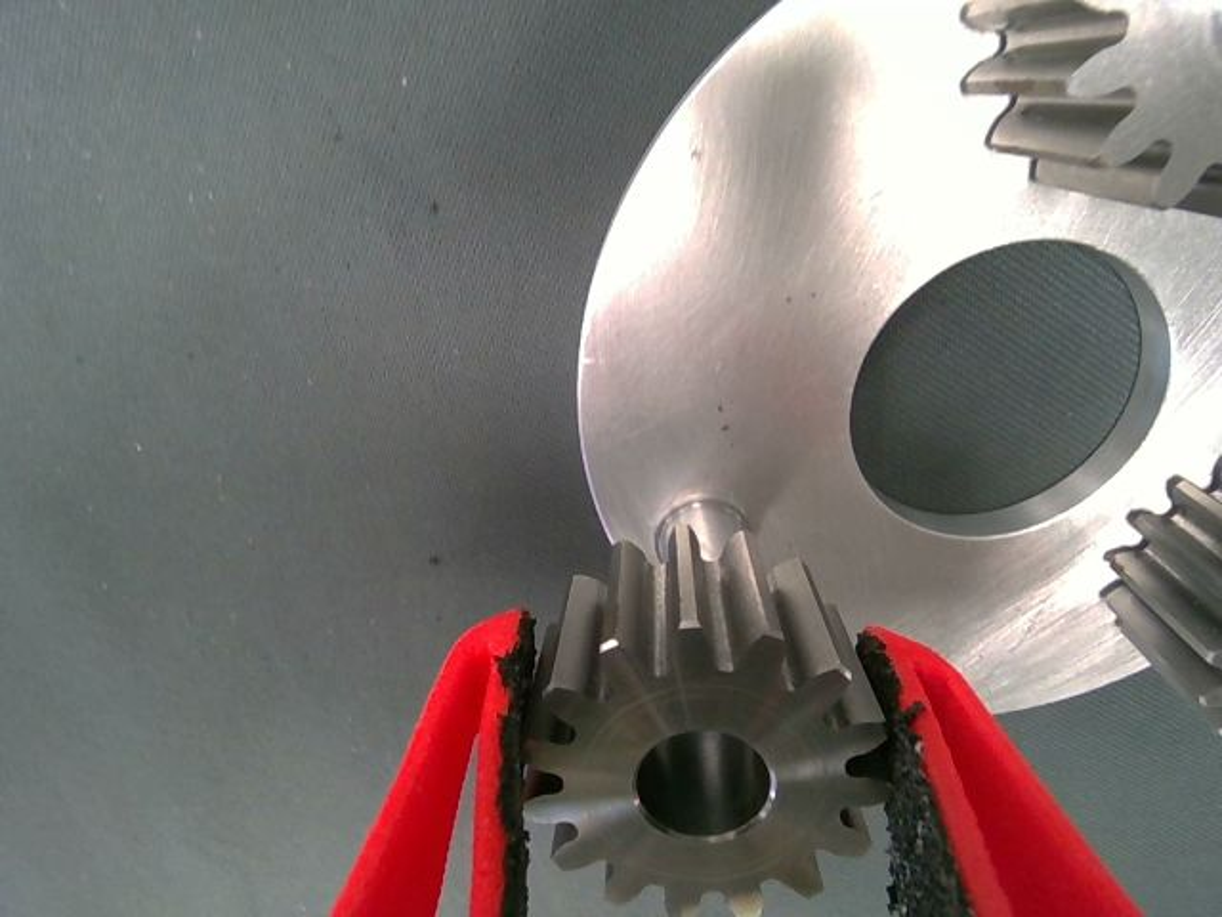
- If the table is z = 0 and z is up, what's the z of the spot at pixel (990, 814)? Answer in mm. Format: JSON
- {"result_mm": 67}
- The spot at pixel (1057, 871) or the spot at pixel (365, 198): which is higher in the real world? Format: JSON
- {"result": "spot at pixel (1057, 871)"}
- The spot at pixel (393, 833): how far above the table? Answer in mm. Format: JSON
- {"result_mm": 70}
